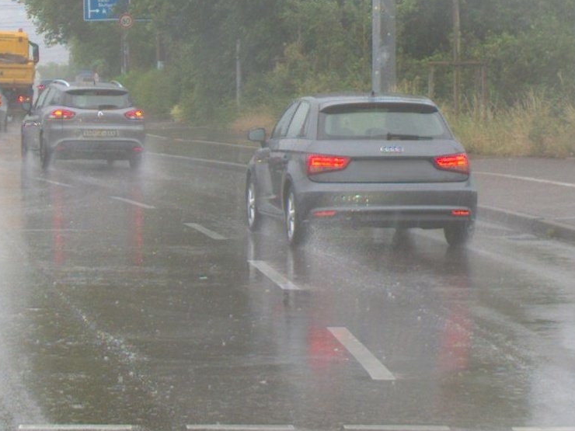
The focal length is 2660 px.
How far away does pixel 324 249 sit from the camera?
23384 mm

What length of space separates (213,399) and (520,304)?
10453 mm

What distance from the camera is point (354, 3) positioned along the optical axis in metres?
58.3

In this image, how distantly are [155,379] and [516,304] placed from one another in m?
10.1

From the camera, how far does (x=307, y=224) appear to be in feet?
82.2

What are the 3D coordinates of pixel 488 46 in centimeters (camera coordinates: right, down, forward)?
(424, -356, 5655)

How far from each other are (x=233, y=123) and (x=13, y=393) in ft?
165

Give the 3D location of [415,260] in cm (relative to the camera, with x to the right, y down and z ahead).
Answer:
(110, 38, 2310)

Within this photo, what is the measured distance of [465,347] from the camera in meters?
23.5

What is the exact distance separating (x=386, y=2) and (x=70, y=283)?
38.7 meters

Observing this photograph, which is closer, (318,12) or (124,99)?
(124,99)

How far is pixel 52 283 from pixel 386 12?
38.6 meters

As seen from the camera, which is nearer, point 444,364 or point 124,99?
point 444,364

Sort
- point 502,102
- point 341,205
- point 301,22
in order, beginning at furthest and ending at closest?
point 301,22
point 502,102
point 341,205

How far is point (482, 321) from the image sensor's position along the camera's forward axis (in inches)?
921

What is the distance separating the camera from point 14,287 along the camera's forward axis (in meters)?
19.6

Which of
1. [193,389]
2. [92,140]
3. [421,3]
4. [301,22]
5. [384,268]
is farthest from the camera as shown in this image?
[301,22]

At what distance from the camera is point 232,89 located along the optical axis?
70.6 metres

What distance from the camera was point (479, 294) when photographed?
23.4 meters

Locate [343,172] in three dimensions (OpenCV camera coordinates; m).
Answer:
(0.49, -0.38, 23.29)

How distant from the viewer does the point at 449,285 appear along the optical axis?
23345mm

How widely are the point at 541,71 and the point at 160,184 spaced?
17896mm
